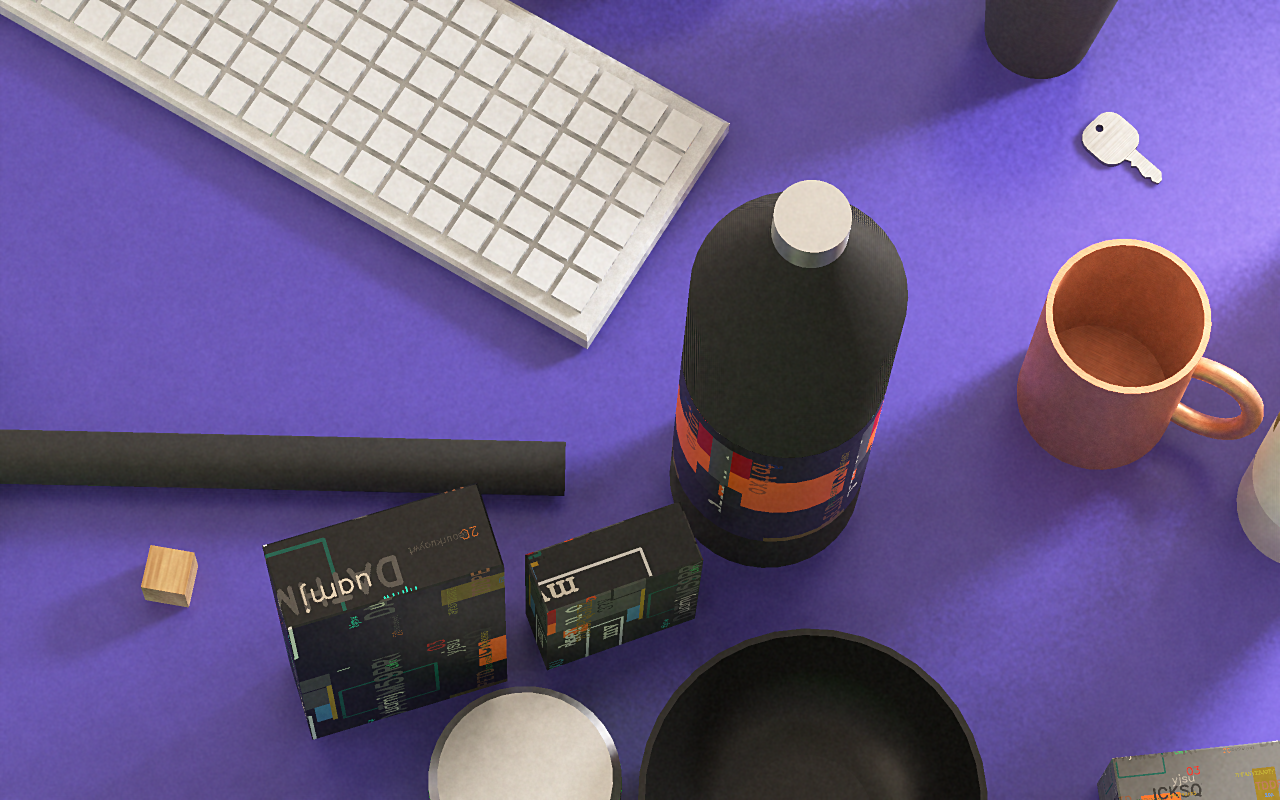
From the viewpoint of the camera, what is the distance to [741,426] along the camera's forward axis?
149.8cm

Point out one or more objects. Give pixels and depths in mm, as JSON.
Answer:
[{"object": "box", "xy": [392, 609], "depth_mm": 1485}, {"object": "block", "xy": [169, 576], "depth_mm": 1635}]

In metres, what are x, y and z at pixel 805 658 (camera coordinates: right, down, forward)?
(0.073, 0.115, 1.615)

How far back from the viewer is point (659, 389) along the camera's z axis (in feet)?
5.55

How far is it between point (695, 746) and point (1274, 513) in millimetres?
280

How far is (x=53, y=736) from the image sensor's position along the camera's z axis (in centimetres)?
162.9

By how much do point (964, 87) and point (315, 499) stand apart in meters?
0.37

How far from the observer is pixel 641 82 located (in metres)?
1.73

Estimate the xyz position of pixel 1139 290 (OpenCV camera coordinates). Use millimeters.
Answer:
(227, -50, 1655)

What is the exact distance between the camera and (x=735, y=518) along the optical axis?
5.272ft

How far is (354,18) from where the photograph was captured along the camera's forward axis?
1.74 metres

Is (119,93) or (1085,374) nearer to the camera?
(1085,374)

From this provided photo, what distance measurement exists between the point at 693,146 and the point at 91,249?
11.31 inches

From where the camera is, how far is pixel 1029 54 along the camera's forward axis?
172.3 cm

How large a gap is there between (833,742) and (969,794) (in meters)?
0.07

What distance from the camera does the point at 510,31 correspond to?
1.74 metres

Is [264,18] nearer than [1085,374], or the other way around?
[1085,374]
